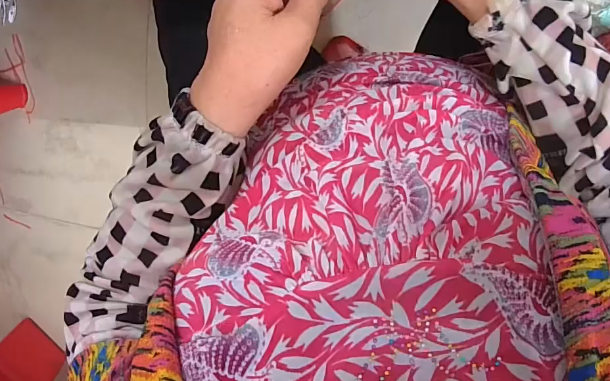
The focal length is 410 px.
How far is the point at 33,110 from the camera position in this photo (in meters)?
1.13

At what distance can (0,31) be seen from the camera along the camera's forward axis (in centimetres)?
103.5

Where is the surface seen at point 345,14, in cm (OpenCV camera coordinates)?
(9.3, -41.6, 89.1)

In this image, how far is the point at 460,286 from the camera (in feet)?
0.56

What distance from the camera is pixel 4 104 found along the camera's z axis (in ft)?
3.68

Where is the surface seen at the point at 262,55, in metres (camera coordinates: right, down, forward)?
(-0.024, -0.074, 0.215)

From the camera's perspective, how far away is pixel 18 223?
1311 millimetres

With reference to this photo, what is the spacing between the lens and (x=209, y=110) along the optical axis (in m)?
0.23

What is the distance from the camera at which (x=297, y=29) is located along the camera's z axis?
0.22m

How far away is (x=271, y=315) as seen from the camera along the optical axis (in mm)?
184

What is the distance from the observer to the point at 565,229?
0.542 feet

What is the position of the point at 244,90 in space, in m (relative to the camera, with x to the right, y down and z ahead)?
(-0.034, -0.056, 0.221)
